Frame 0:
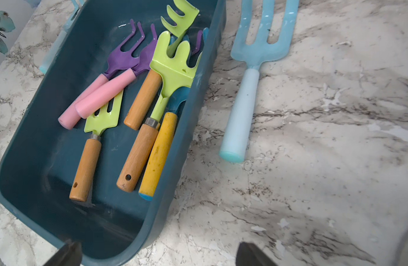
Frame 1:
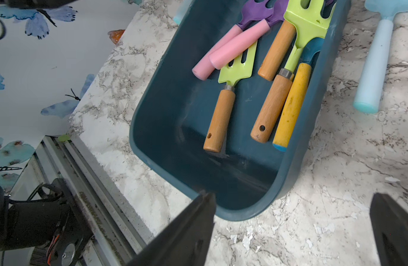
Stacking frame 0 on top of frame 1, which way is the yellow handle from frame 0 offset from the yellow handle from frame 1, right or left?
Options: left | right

left

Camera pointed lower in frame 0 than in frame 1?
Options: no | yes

no

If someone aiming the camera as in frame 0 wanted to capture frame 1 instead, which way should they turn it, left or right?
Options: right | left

left

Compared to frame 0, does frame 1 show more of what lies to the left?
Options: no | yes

yes

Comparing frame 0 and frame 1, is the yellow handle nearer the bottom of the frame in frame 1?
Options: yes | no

no

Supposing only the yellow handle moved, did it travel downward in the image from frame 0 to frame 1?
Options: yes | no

no

